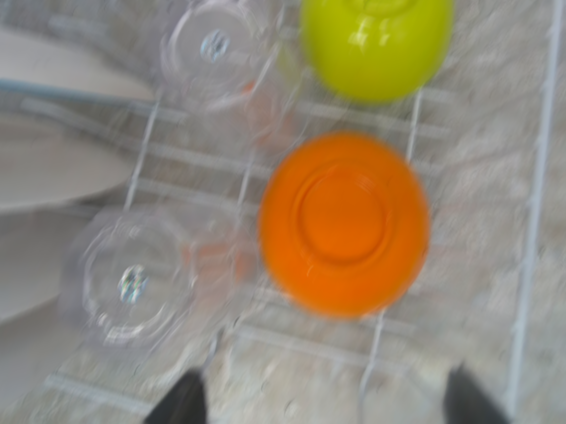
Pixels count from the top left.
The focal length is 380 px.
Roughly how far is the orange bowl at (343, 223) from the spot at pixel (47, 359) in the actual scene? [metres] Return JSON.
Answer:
{"estimate_m": 0.172}
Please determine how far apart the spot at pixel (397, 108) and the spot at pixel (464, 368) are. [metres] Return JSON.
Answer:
{"estimate_m": 0.183}
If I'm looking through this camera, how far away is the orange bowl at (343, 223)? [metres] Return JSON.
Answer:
{"estimate_m": 0.206}
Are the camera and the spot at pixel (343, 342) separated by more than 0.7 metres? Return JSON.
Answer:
{"estimate": false}
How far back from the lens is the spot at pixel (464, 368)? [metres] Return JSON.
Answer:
{"estimate_m": 0.263}
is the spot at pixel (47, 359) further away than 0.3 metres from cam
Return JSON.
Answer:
{"estimate": false}
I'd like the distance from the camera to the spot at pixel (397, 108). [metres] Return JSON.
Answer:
{"estimate_m": 0.284}
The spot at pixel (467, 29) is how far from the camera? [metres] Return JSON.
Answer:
{"estimate_m": 0.277}
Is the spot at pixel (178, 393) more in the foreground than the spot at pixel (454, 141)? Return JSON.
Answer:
{"estimate": true}
